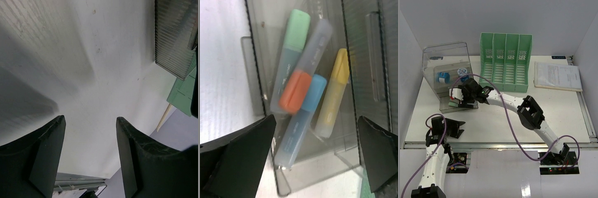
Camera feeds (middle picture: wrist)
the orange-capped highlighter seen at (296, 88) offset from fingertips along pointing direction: 1.3 inches.
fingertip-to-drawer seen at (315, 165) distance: 4.3 inches.
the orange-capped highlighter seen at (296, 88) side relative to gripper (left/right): Left.
